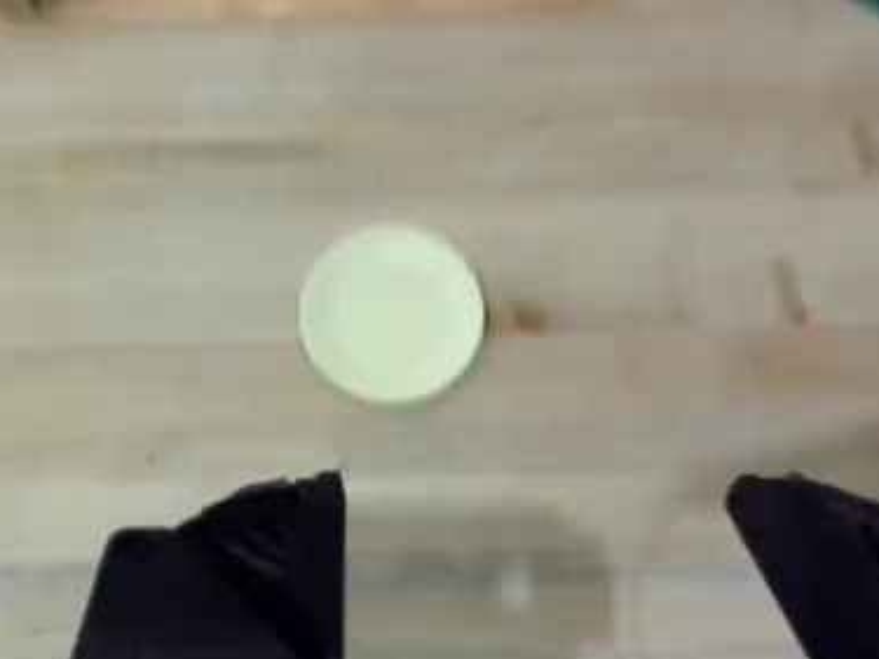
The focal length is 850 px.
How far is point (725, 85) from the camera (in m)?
0.56
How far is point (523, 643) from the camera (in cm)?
51.5
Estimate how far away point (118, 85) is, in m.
0.57
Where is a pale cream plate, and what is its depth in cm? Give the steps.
Pixel: (390, 315)
Edge pixels: (326, 248), (458, 380)
Size in pixels = √((458 − 326)² + (380 − 248)²) = 187 px
True size ≈ 12.1 cm
Depth = focal length × true size / size in pixels = 850 × 12.1 / 187 = 55.0 cm
